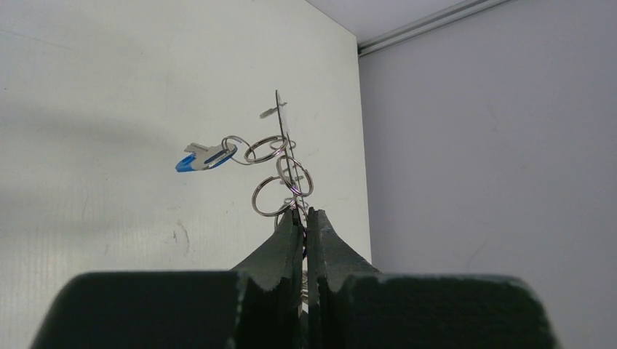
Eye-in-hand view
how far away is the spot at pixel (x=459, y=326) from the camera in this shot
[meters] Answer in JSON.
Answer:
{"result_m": 0.029}
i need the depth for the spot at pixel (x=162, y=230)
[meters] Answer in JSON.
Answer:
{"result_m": 0.393}
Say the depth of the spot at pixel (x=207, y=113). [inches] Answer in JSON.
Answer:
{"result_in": 18.0}
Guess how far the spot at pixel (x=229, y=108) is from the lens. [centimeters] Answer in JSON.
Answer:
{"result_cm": 48.9}
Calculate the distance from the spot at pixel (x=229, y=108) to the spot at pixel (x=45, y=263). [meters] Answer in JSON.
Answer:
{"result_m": 0.297}
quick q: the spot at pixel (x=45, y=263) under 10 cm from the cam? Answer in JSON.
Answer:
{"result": false}
